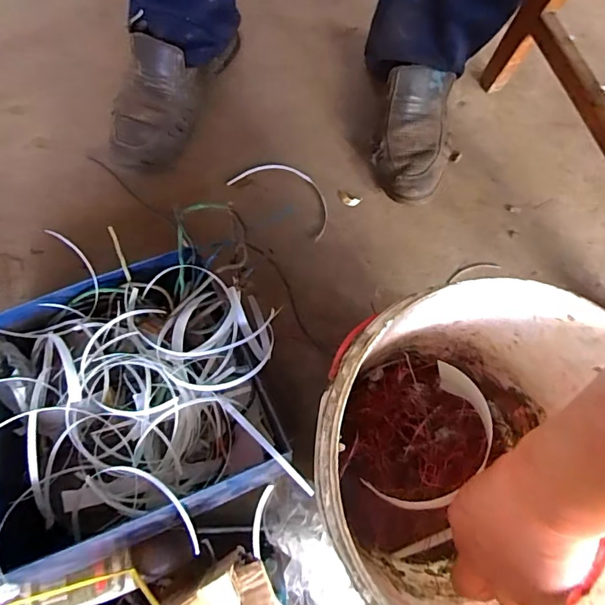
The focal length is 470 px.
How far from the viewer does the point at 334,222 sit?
0.606m

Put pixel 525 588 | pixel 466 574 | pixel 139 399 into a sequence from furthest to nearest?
1. pixel 139 399
2. pixel 466 574
3. pixel 525 588

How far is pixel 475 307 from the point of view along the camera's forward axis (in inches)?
14.56

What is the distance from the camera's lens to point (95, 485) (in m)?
0.396

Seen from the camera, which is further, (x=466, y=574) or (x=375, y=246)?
(x=375, y=246)

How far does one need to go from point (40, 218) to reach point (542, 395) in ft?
1.987

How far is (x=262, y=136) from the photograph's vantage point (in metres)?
0.646

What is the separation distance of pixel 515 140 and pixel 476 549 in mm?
549

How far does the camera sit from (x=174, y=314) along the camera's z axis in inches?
17.97

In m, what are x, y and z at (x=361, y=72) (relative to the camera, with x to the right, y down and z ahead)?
(0.087, -0.338, 0.686)

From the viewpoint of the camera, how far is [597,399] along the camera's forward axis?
0.691 feet

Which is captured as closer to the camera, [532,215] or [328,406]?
[328,406]

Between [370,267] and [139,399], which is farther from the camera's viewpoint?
[370,267]

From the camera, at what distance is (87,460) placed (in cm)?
41.8

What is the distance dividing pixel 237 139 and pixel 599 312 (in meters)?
0.491

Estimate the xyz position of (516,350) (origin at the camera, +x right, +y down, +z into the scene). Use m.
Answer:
(0.193, 0.044, 0.419)

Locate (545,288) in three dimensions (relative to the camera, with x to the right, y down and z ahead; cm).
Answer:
(16.9, -1.0, 32.3)

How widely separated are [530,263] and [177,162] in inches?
18.75

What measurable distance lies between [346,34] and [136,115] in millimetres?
350

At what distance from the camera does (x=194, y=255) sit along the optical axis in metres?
0.471

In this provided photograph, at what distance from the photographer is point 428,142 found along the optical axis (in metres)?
0.602

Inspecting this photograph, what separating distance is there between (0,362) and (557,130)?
2.482ft

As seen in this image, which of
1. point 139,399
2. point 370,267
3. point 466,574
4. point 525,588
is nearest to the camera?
point 525,588
